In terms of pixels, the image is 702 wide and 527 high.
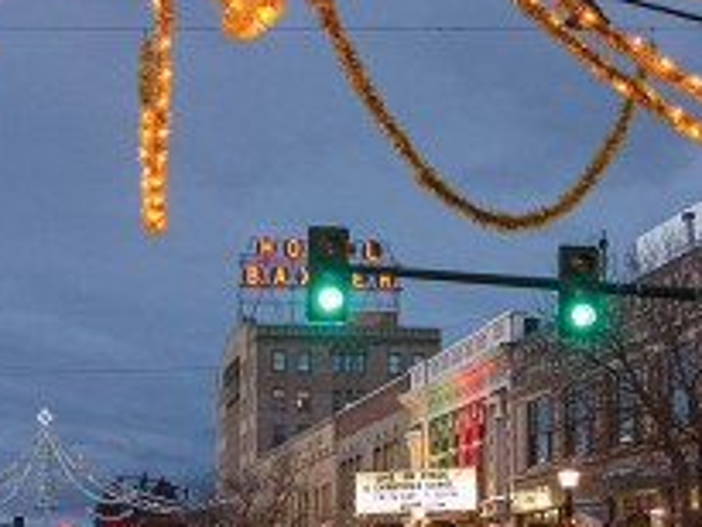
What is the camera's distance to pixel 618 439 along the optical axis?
5027cm

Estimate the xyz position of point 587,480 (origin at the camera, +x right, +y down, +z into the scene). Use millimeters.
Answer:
(6688, 6223, 57473)

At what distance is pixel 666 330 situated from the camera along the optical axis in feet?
134

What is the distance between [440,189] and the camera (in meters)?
13.9

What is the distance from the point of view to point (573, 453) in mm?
58387

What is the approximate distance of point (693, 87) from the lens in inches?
480

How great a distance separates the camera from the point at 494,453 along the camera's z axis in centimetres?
6757

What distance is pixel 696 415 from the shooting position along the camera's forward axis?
3900 centimetres

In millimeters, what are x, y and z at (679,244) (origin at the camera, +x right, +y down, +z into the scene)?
(8542, -461, 53463)

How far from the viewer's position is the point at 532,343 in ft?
197

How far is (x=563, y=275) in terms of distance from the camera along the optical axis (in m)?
24.9

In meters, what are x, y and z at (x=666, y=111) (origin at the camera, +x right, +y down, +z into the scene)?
(1.92, -0.93, 12.61)
